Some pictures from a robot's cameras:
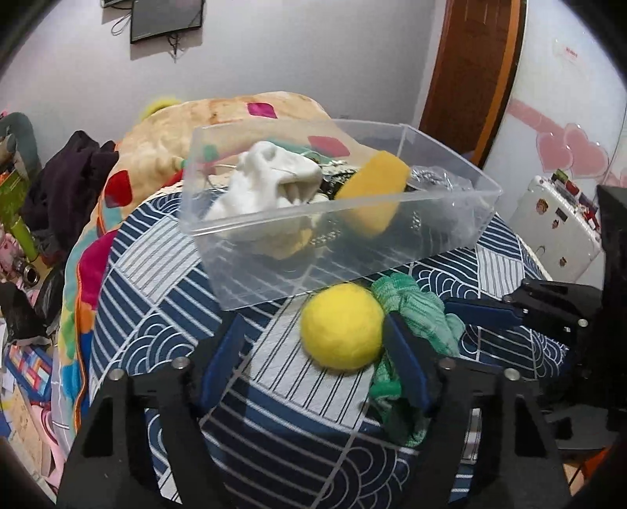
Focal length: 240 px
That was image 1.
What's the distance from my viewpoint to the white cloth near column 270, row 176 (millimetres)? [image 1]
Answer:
142 millimetres
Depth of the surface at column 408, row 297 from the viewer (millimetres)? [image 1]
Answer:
120 millimetres
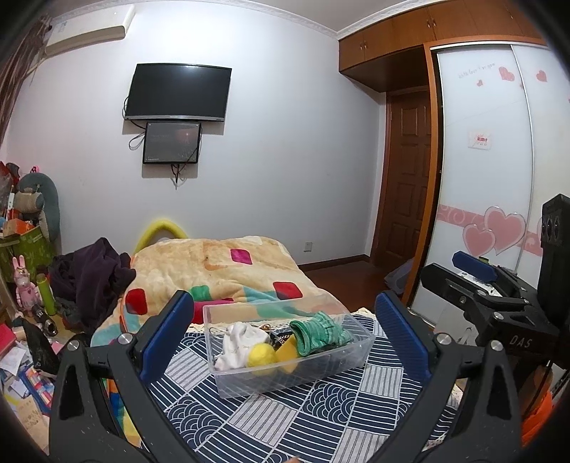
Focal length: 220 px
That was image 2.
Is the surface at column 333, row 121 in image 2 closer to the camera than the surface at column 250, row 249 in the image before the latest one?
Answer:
no
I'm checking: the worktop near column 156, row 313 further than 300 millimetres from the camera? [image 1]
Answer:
no
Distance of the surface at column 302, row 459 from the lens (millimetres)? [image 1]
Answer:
91 millimetres
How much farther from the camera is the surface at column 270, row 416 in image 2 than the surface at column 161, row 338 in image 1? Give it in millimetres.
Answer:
96 millimetres
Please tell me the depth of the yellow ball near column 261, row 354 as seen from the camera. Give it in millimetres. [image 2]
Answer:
256 millimetres
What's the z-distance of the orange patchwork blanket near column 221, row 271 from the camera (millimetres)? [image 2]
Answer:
759 millimetres
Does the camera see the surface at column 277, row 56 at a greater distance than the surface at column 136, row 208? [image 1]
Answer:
yes
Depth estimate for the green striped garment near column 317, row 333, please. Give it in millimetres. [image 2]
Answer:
297 millimetres
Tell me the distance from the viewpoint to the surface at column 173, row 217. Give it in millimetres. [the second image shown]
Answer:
1446 millimetres
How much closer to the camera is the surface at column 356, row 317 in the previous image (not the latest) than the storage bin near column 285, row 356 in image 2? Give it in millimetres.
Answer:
169 millimetres
